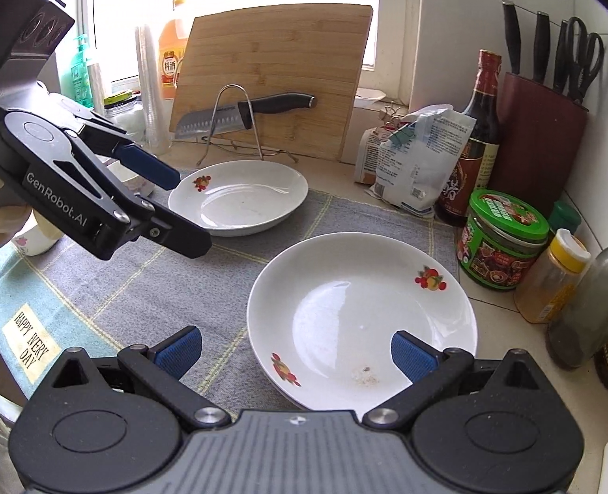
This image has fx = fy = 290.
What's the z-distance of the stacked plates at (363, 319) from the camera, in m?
0.252
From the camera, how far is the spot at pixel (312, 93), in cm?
38.3
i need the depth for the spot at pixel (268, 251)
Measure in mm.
323
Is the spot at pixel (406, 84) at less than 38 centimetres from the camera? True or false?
false
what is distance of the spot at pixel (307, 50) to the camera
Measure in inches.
14.5
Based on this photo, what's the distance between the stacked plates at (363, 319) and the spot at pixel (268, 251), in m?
0.131
